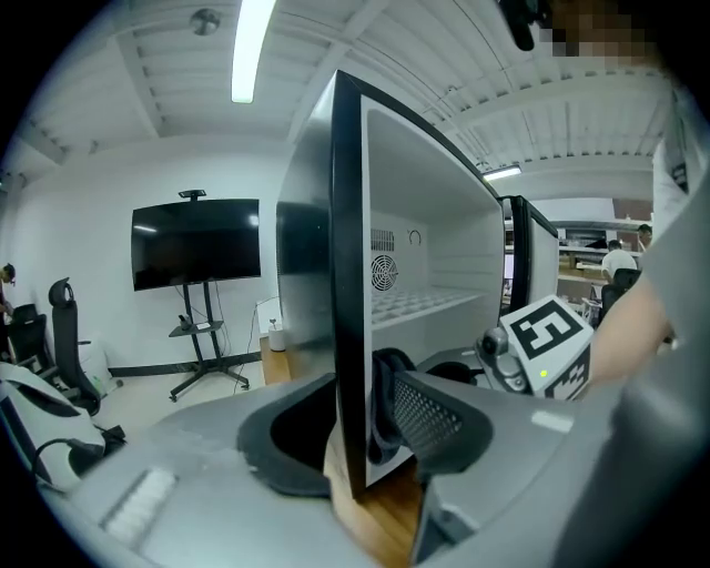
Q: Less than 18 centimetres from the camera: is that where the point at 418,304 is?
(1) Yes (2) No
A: (2) No
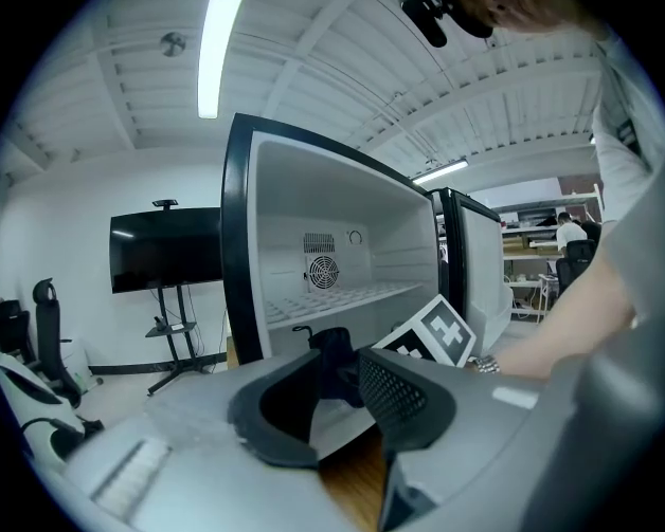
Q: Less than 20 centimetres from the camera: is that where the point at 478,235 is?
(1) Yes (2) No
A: (2) No
